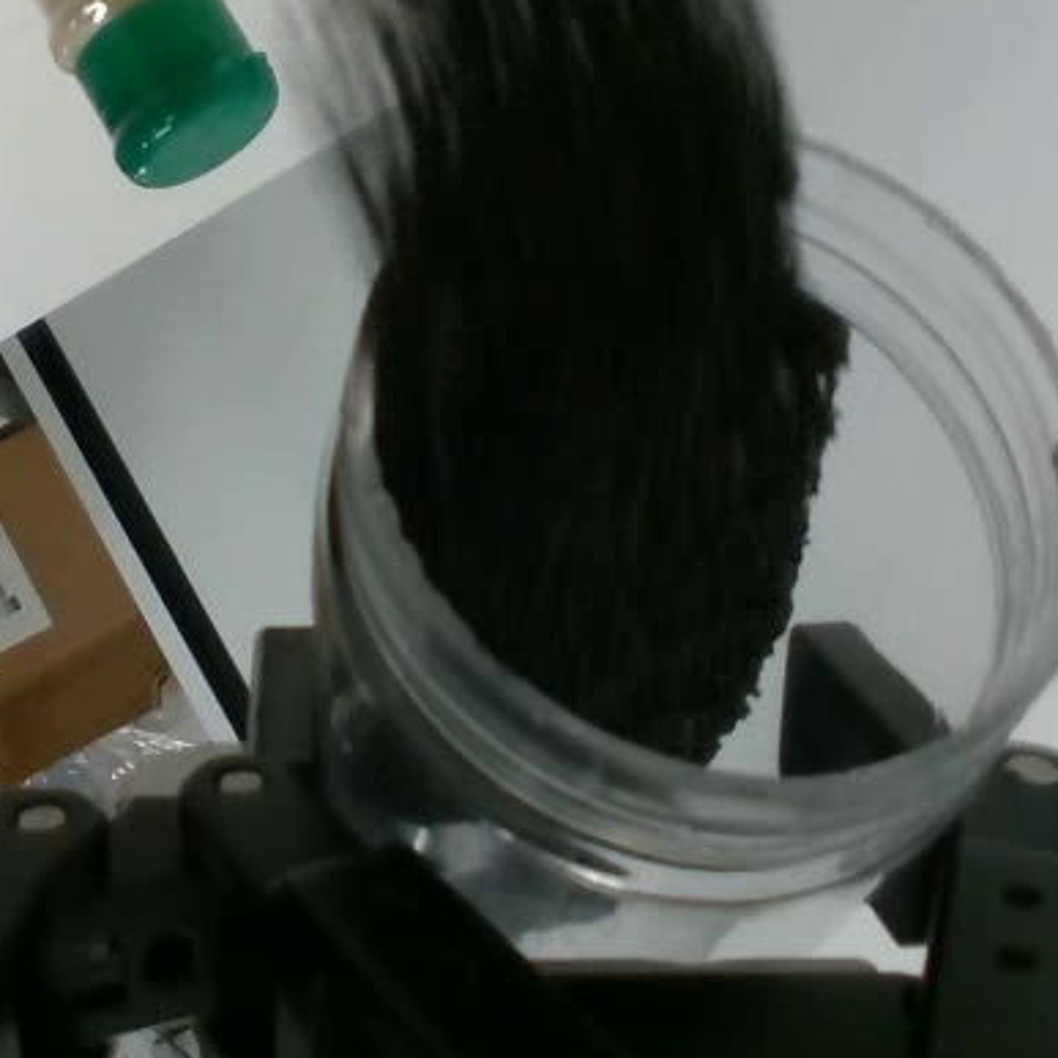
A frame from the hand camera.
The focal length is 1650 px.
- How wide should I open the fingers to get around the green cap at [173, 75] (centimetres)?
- 3.1 centimetres
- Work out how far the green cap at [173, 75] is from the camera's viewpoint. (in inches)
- 12.4 inches
